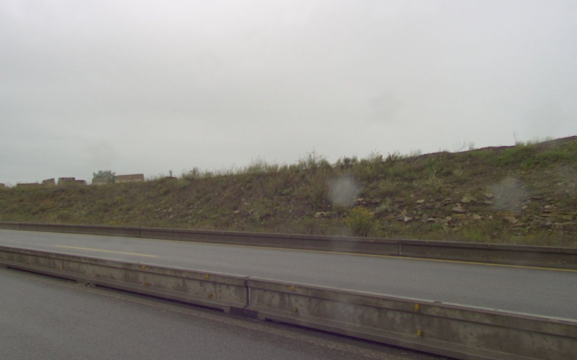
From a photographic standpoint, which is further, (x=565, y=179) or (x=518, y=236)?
(x=565, y=179)

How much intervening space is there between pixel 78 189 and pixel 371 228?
31.5m

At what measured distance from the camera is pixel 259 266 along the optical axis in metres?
10.6

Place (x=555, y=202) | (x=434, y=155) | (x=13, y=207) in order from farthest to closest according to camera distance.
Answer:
(x=13, y=207) > (x=434, y=155) > (x=555, y=202)

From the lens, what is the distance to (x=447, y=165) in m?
23.2

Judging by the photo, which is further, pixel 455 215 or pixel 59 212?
pixel 59 212

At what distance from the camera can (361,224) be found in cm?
1899

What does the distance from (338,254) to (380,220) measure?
27.7ft

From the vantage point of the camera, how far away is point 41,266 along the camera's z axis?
943 cm

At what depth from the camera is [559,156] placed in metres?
20.7

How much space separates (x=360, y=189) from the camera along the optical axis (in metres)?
24.0

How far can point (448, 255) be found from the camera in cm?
1194

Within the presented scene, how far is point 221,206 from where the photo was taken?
2881 cm

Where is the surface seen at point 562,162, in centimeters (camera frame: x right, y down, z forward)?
(1144, -68, 2028)

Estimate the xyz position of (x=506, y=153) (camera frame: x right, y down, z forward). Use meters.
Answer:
(10.00, -1.16, 22.18)

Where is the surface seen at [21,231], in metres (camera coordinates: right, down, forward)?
(-15.71, 2.96, 25.89)

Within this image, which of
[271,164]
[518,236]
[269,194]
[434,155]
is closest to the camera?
[518,236]

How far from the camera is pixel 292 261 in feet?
37.9

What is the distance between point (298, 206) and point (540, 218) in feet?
37.6

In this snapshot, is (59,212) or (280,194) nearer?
(280,194)

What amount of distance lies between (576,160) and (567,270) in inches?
467

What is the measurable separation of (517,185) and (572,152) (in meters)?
3.15

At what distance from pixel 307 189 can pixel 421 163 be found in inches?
244
